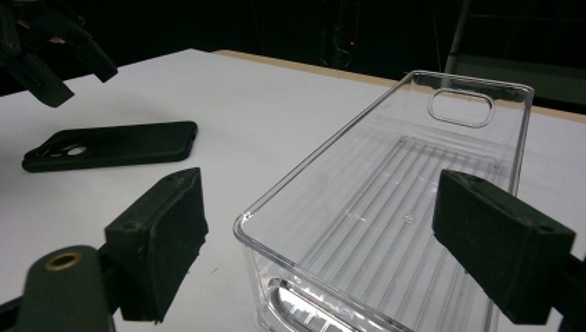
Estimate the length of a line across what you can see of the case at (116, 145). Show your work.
Real size ≈ 16.8 cm
Edges: (27, 152), (194, 140)
Apparent size = √((194 − 27)² + (152 − 140)²) = 167 px
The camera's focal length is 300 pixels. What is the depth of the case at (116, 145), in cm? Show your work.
Depth = focal length × real size / apparent size = 300 × 16.8 / 167 = 30.2 cm
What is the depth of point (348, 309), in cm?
10.8
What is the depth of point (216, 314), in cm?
17.4
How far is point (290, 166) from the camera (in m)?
0.30
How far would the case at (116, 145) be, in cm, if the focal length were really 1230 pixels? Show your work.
Depth = focal length × real size / apparent size = 1230 × 16.8 / 167 = 123.7 cm
